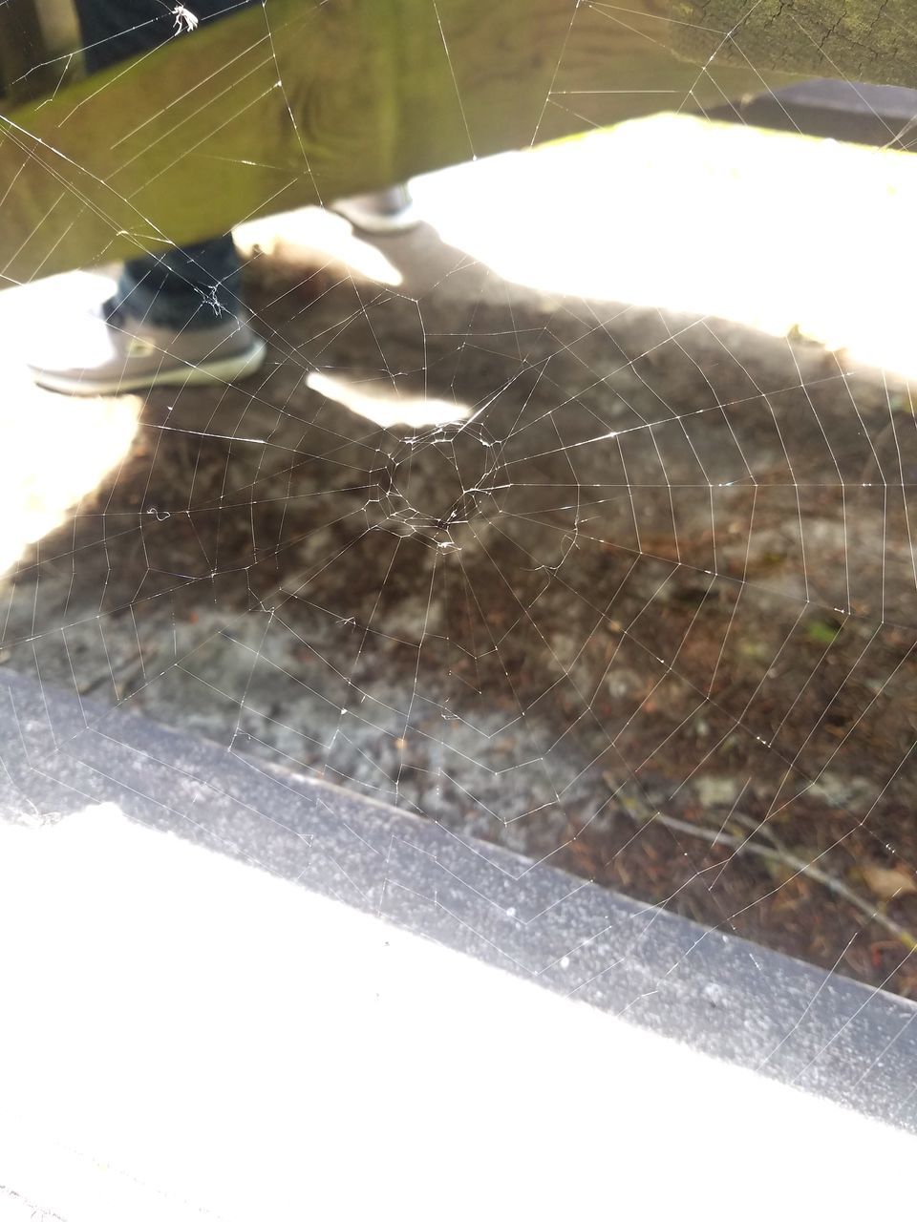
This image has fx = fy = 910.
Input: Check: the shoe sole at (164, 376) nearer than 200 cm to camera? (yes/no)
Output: yes
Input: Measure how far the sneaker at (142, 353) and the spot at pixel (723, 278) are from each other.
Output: 65.2 cm
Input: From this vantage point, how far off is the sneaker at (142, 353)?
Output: The depth is 105.8 cm.
